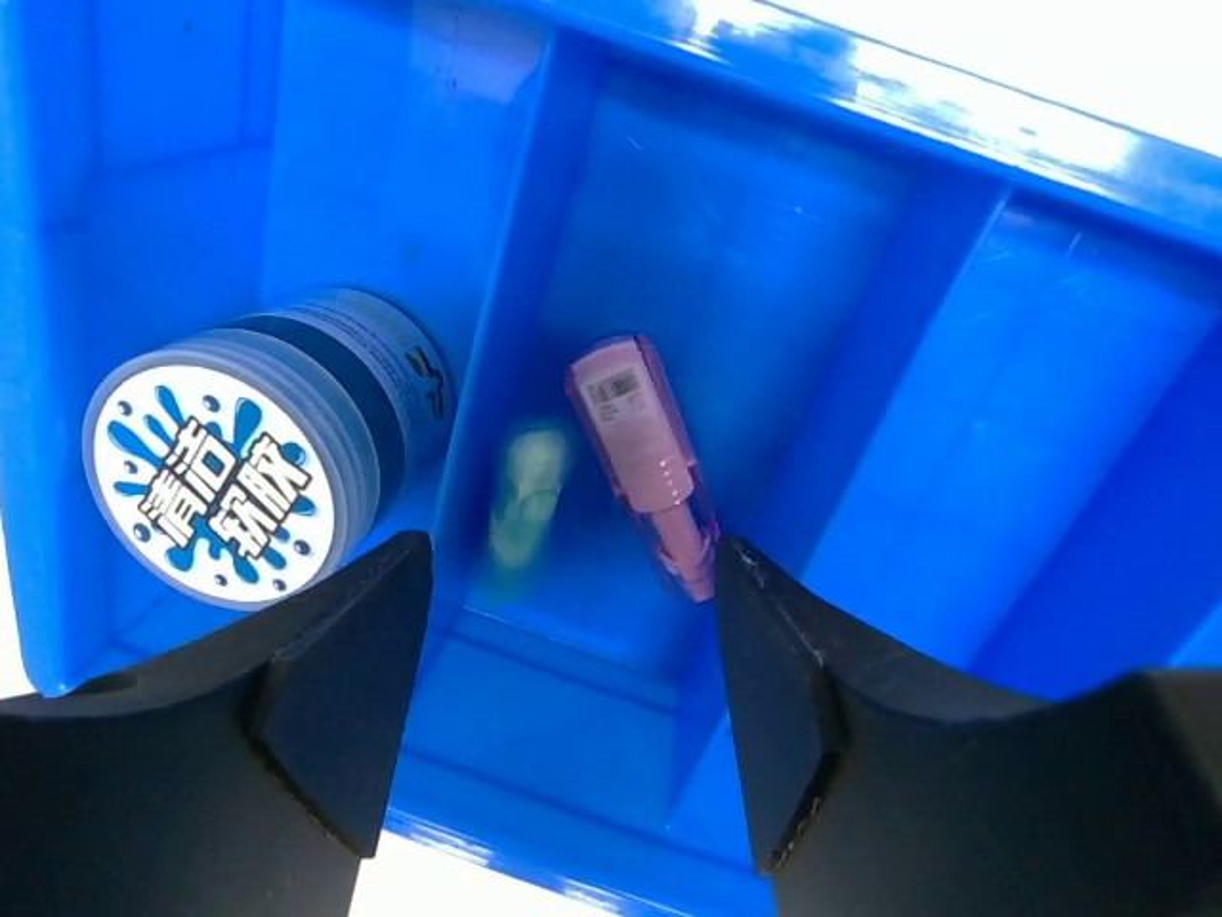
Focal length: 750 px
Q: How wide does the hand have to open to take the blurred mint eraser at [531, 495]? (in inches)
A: 0.7
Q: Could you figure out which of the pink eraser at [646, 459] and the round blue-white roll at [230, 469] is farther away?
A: pink eraser
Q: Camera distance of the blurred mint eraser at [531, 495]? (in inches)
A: 8.7
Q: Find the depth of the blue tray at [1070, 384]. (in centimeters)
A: 19.5
